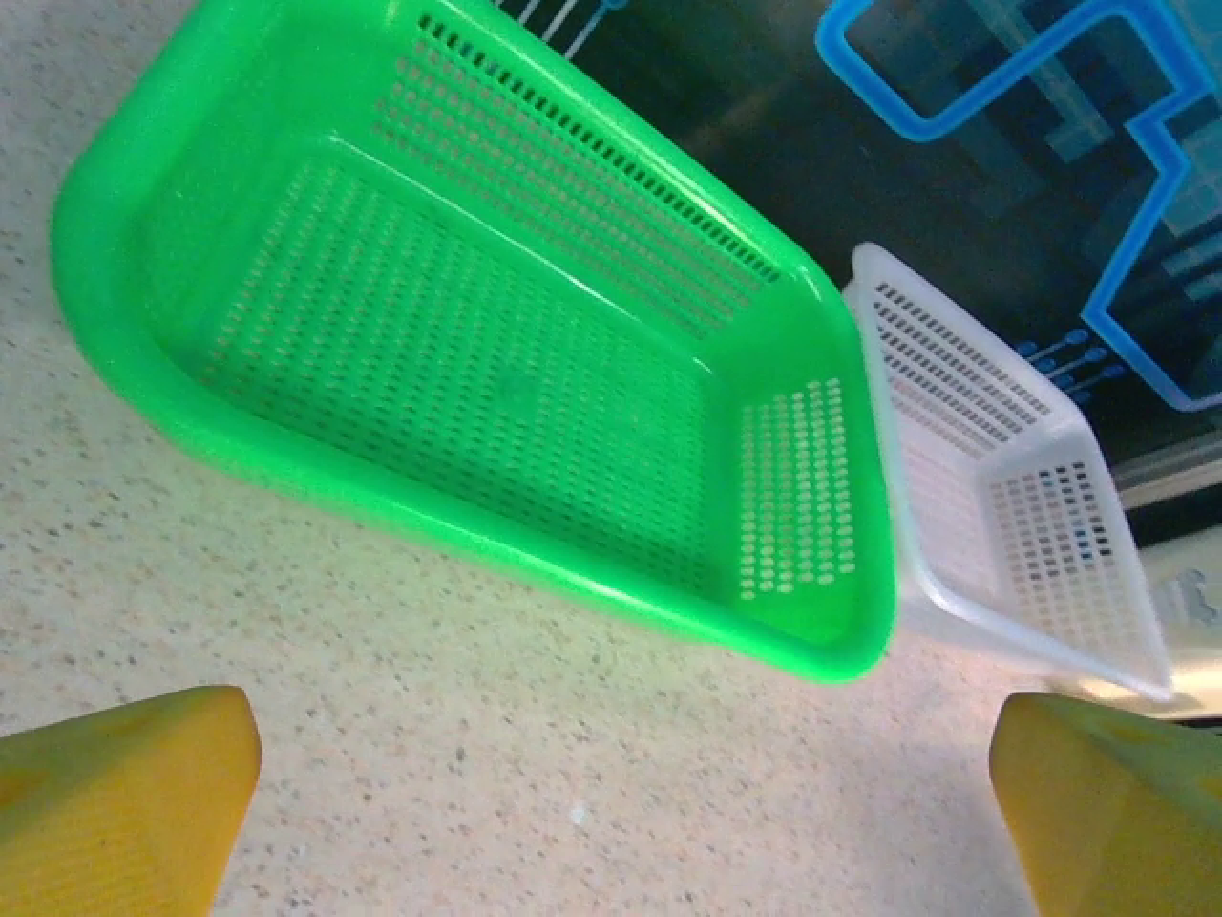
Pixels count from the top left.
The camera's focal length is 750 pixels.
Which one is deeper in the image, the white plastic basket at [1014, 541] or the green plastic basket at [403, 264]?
white plastic basket
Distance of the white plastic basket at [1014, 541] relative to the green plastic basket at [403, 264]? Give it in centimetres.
57.3
